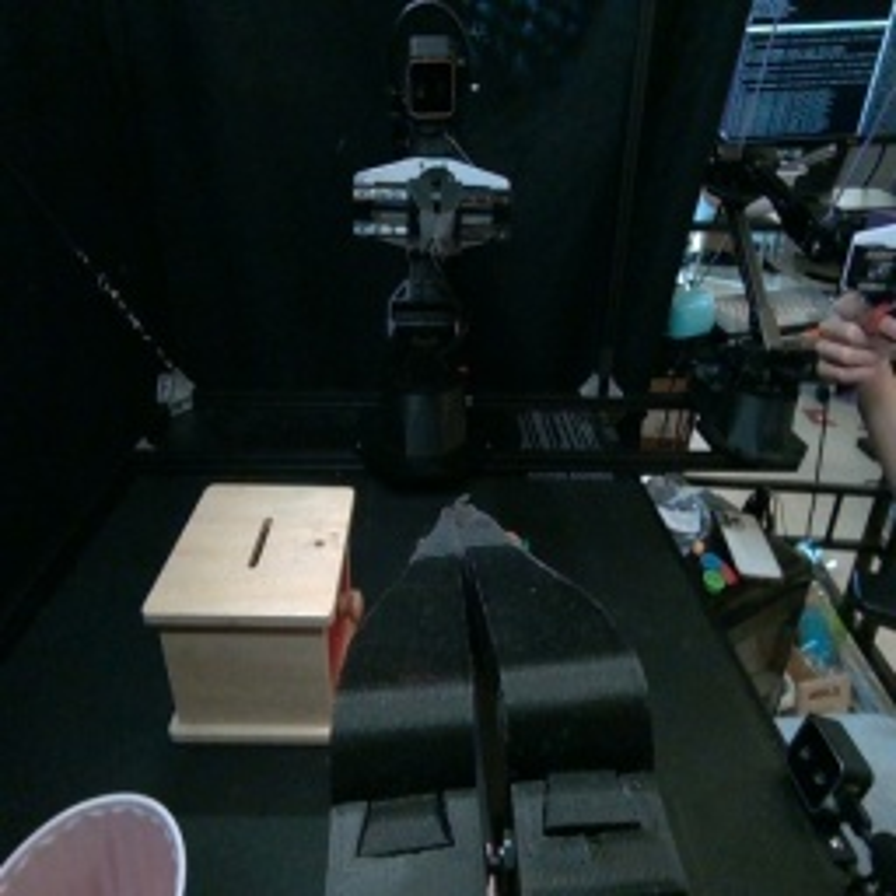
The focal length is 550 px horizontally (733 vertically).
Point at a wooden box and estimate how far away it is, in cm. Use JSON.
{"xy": [243, 603], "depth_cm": 41.7}
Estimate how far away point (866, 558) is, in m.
1.50
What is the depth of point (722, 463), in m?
0.80
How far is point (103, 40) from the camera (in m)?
0.72
